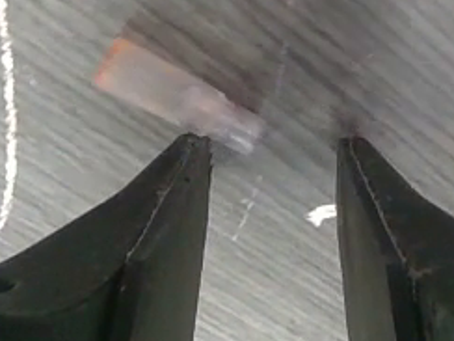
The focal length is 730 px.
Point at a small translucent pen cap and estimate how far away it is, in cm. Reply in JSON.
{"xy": [133, 73], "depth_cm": 14.1}
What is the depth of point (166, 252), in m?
0.09
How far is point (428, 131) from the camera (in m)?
0.15
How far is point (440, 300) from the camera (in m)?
0.07
